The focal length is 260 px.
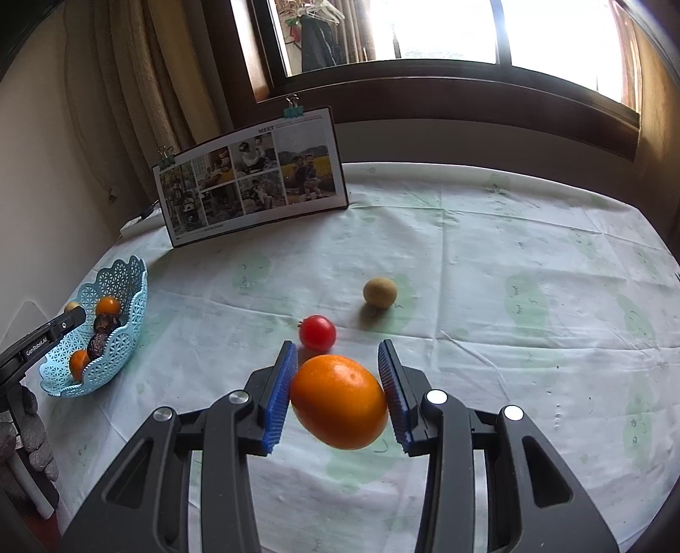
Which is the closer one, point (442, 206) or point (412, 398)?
point (412, 398)

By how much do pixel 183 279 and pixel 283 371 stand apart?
10.72 inches

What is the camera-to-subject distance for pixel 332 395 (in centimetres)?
8.9

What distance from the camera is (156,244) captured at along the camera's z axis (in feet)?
1.331

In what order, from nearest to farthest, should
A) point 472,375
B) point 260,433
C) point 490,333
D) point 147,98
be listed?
point 260,433 < point 472,375 < point 490,333 < point 147,98

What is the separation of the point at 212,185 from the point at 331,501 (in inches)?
15.37

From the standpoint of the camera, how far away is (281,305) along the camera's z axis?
23.5cm

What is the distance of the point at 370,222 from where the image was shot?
31.0 centimetres

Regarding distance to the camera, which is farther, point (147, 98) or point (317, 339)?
point (147, 98)

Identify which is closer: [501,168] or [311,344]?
[311,344]

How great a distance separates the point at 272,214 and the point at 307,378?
0.984 ft

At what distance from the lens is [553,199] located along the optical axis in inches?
11.43

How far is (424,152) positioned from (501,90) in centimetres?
28.0

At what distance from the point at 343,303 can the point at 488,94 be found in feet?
2.056

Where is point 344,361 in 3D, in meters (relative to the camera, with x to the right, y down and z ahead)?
(0.002, 0.034, 0.102)

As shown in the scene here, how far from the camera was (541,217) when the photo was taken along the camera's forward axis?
0.265 meters

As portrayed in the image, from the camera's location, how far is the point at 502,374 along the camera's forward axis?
147mm

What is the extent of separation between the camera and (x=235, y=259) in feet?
1.005

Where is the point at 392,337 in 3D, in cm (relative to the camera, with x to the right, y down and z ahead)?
(3.9, 4.5, 19.1)

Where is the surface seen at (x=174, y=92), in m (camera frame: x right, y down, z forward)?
(-0.510, -0.571, 0.536)

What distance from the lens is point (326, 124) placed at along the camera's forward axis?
11.96 inches

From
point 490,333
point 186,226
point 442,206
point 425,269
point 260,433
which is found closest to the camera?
point 260,433

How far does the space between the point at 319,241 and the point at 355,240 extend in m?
0.042
